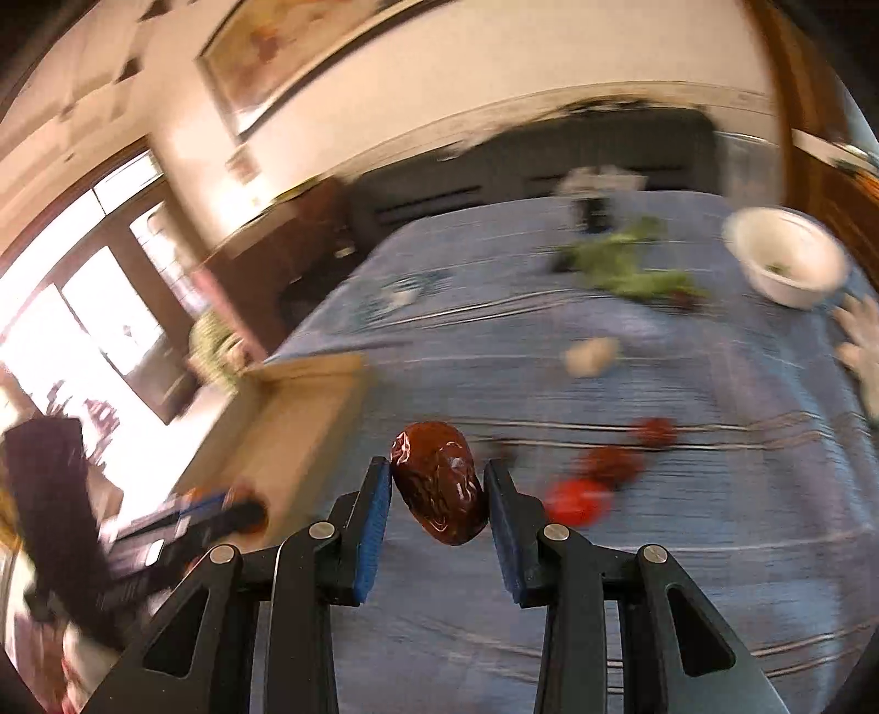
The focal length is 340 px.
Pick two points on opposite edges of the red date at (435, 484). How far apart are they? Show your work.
Actual span ≈ 2.7 cm
Endpoints: (402, 499), (474, 467)
Apparent span = √((474 − 402)² + (499 − 467)²) = 79 px
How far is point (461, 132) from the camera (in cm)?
125.8
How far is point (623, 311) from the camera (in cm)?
26.5
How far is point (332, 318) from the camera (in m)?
0.51
